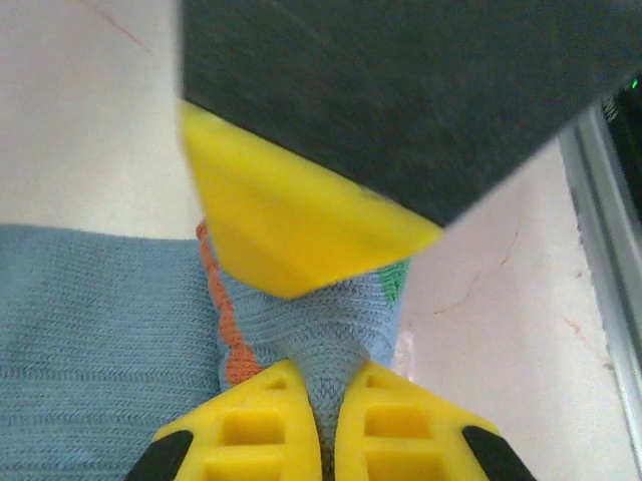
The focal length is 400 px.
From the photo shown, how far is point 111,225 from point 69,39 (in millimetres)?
91

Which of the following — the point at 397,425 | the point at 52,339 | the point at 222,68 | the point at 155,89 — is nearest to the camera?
the point at 222,68

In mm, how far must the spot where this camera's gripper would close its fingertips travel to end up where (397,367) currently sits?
50

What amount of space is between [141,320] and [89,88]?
0.328 feet

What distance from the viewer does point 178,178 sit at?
0.146 metres

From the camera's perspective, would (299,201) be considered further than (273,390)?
No

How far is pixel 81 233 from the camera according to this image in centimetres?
12.7

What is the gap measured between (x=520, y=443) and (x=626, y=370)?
0.206 feet

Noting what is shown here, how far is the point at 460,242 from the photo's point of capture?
6.62 inches

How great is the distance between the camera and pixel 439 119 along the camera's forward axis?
4.4 cm

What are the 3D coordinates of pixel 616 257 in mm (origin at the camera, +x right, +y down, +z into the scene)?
(149, 9, 197)

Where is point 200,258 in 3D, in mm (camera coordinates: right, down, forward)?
(-40, 6, 130)

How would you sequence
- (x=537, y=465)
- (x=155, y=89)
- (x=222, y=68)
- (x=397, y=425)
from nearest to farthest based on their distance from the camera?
1. (x=222, y=68)
2. (x=397, y=425)
3. (x=537, y=465)
4. (x=155, y=89)

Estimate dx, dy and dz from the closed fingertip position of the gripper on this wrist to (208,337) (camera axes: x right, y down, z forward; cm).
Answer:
(-3.5, -0.6, 2.2)

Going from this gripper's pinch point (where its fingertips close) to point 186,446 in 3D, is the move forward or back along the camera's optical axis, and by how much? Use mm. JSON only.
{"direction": "back", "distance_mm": 34}

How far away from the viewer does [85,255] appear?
0.397ft

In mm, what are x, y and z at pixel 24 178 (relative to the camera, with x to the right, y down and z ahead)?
(-100, -21, 131)

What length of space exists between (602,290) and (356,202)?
179mm

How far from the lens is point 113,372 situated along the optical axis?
0.106m

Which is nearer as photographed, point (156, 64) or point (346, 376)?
point (346, 376)

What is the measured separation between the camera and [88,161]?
140 millimetres

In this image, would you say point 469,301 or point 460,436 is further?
point 469,301

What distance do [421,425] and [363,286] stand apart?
0.106 feet

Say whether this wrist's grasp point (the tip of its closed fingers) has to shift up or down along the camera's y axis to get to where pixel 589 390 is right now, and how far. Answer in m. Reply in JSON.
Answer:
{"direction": "down", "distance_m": 0.024}

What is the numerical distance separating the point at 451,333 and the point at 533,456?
0.048 metres

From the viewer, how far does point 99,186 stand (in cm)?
13.7

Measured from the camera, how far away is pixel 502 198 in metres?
0.187
